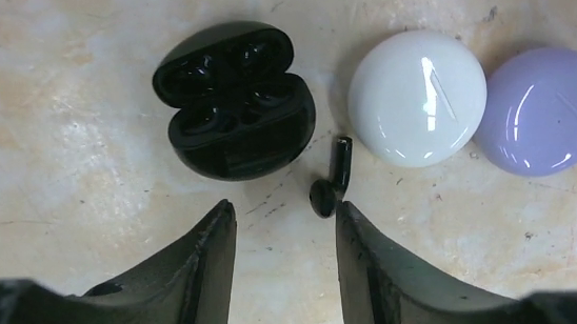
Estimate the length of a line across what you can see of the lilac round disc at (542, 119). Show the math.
Actual span ≈ 4.7 cm
Edges: (530, 176), (559, 49)
Span in the image = √((559 − 530)² + (176 − 49)²) = 130 px
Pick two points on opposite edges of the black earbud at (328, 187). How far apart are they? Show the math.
Actual span ≈ 3.1 cm
Edges: (316, 213), (352, 143)
Span in the image = √((352 − 316)² + (213 − 143)²) = 79 px
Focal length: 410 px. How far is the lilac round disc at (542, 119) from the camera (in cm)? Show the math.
Distance from the camera = focal length × actual span / span in the image = 410 × 4.7 / 130 = 14.8 cm
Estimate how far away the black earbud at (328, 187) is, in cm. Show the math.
Distance from the camera = focal length × actual span / span in the image = 410 × 3.1 / 79 = 16.1 cm
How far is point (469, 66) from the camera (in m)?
0.139
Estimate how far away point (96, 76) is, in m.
0.148
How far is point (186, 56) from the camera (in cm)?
12.9
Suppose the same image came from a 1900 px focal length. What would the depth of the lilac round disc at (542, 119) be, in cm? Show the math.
Distance from the camera = focal length × actual span / span in the image = 1900 × 4.7 / 130 = 68.7 cm
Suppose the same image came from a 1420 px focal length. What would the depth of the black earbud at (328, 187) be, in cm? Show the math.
Distance from the camera = focal length × actual span / span in the image = 1420 × 3.1 / 79 = 55.7 cm
